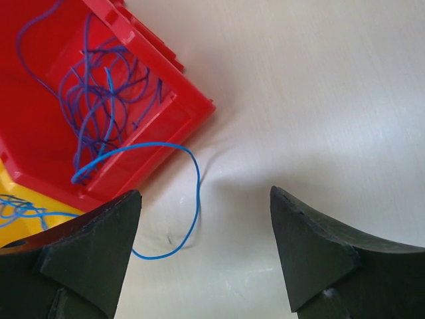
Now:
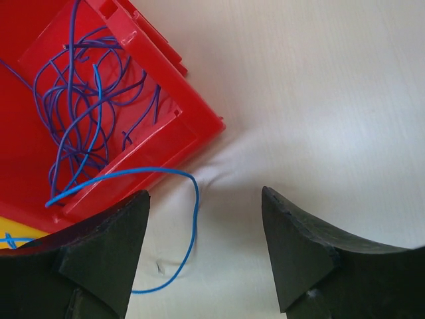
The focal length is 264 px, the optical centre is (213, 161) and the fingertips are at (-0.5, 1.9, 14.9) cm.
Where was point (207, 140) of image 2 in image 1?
[201, 120]
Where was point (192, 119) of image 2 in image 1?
[186, 102]
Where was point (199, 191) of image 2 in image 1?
[199, 166]
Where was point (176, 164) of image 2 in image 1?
[176, 143]
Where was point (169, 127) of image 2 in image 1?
[168, 110]
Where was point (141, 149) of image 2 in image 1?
[145, 131]
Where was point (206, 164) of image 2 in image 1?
[204, 145]
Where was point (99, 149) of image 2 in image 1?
[114, 140]
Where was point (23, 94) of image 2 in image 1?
[51, 100]
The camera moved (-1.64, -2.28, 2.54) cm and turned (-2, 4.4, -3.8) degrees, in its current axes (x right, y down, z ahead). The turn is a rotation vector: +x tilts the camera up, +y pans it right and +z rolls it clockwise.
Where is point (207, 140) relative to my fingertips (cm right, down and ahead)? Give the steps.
Same point in image 1: (201, 120)
Lens distortion: small
With the camera's turn undone = (201, 120) rotated by (2, -4.4, 3.8) degrees = (184, 109)
Parallax in y = 109 − 140 = -31 px
Pixels from centre = 109 − 161 = -52 px
Depth = (focal length × move down − pixels from centre × move ahead) / parallax = (264 × (-2.28) − (-52) × 2.54) / (-31) = (-601.92 − (-132.08)) / (-31) = -469.84 / (-31) = 15.2 cm
Right of the camera = (x − centre x) × depth / focal length = (207 − 213) × 15.2 / 264 = -0.3 cm
Down from the camera = (y − centre y) × depth / focal length = (140 − 161) × 15.2 / 264 = -1.2 cm
Offset = (right, down, depth) − fingertips = (-0.3, -1.2, 15.2) − (-0.5, 1.9, 14.9) = (0.2, -3.1, 0.3) cm
Between the fingers? no
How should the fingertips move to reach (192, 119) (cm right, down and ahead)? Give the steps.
Same point in image 1: (186, 102)
Lens distortion: small
With the camera's turn undone = (186, 102) rotated by (2, -4.4, 3.8) degrees = (169, 89)
Parallax in y = 89 − 119 = -30 px
Pixels from centre = 89 − 161 = -72 px
Depth = (focal length × move down − pixels from centre × move ahead) / parallax = (264 × (-2.28) − (-72) × 2.54) / (-30) = (-601.92 − (-182.88)) / (-30) = -419.04 / (-30) = 14.0 cm
Right of the camera = (x − centre x) × depth / focal length = (192 − 213) × 14.0 / 264 = -1.1 cm
Down from the camera = (y − centre y) × depth / focal length = (119 − 161) × 14.0 / 264 = -2.2 cm
Offset = (right, down, depth) − fingertips = (-1.1, -2.2, 14.0) − (-0.5, 1.9, 14.9) = (-0.6, -4.1, -0.9) cm
Between the fingers? no
